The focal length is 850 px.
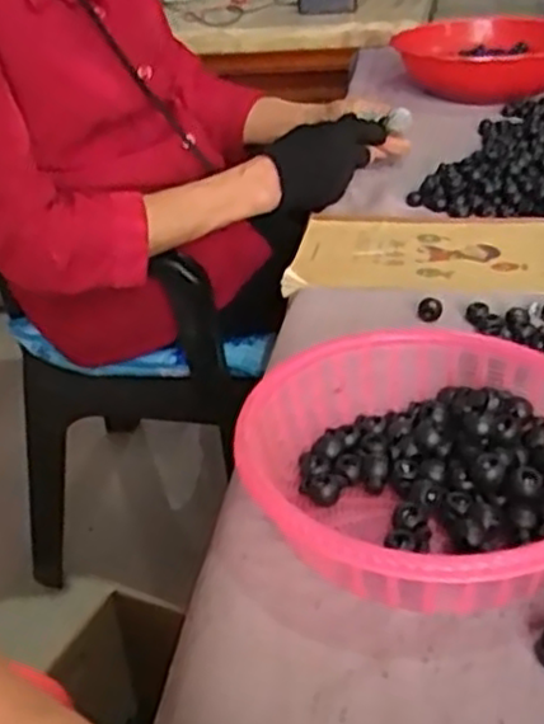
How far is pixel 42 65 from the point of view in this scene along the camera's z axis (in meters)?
0.737

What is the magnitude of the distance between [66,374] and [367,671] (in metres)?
0.695

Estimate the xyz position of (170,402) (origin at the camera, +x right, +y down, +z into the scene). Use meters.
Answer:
(-0.113, 0.043, 0.944)

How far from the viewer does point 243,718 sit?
0.331 metres

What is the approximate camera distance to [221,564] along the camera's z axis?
39.3cm

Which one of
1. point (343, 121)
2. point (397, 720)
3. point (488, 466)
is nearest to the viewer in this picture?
point (397, 720)

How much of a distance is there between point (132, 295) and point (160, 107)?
200mm

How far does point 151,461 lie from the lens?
5.267 ft

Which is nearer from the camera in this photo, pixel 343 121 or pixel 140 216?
pixel 140 216

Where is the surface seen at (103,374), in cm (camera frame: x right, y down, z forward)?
(-19.0, 1.3, 95.4)

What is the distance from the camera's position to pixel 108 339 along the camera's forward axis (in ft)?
3.079

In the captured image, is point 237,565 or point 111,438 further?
point 111,438

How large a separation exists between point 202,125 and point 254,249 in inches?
7.84

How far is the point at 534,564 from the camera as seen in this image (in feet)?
1.049

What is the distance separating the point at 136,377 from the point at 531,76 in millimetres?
587

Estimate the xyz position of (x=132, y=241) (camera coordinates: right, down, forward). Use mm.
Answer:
(-124, -107, 746)

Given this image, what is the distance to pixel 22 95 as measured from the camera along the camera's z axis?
74.2 centimetres

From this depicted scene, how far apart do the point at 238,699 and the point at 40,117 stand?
0.594 meters

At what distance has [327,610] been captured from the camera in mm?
368

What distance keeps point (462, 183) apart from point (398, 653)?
548mm

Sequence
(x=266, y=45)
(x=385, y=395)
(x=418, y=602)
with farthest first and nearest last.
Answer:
(x=266, y=45) > (x=385, y=395) > (x=418, y=602)

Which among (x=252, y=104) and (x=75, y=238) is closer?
(x=75, y=238)

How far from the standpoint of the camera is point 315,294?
2.032 feet
